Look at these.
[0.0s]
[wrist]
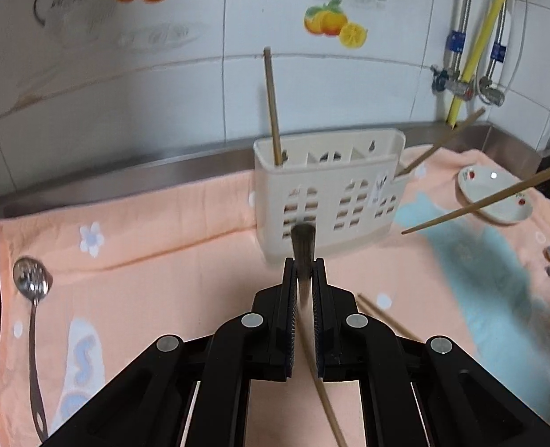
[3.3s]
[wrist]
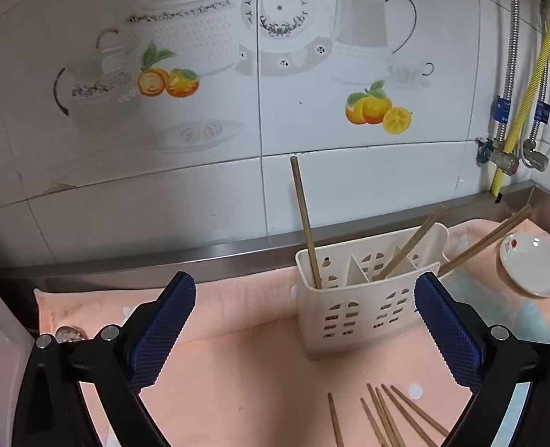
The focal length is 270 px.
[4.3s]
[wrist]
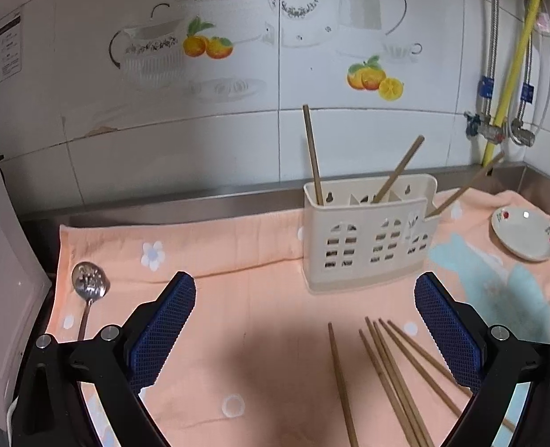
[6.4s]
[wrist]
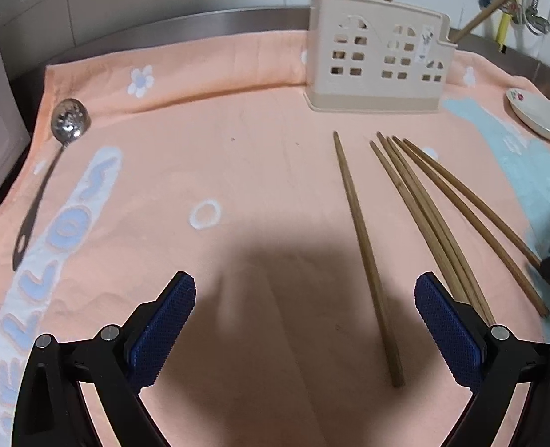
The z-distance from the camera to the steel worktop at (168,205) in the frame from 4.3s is 37.2 cm.
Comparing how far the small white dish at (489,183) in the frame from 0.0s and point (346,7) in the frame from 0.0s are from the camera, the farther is the small white dish at (489,183) in the frame from 0.0s.
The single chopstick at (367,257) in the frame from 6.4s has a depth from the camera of 17.6 cm.
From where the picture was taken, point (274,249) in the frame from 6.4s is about 18.4 cm away.
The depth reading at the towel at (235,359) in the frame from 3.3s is 32.7 cm.
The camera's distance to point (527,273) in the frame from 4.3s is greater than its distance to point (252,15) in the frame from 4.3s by 5.9 cm.
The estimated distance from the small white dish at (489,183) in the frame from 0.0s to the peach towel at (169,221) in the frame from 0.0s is 62.1 cm.
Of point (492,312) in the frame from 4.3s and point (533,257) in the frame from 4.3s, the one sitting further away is point (533,257) in the frame from 4.3s.
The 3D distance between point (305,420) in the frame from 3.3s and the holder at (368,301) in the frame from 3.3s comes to 16.0 cm.
